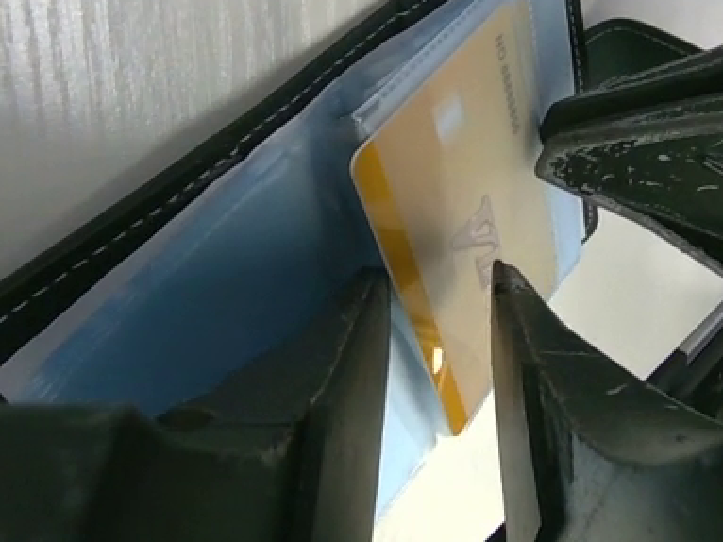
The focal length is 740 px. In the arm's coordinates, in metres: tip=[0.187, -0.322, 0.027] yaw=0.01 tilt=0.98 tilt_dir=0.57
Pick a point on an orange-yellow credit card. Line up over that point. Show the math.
Orange-yellow credit card: at (453, 197)
Where the gripper would land: (428, 279)
Offset right in the image ≈ 0.009 m
Offset up in the image ≈ 0.015 m
Image right, in the arm's axes = (cos(yaw), sin(yaw)) = (cos(0.01), sin(0.01)) = (1.000, 0.010)
Image up, in the arm's axes = (-sin(yaw), cos(yaw)) = (-0.010, 1.000)
Move = offset right × image right + offset up × image up = 0.009 × (1.000, 0.010) + 0.015 × (-0.010, 1.000) = (0.009, 0.015) m
Goal = tip + move = (0.187, -0.322) + (0.009, 0.015) = (0.196, -0.307) m
Length of the move = √(0.009² + 0.015²) = 0.017 m
Lined up before moving (within 0.02 m)? 0.017 < 0.02, so yes
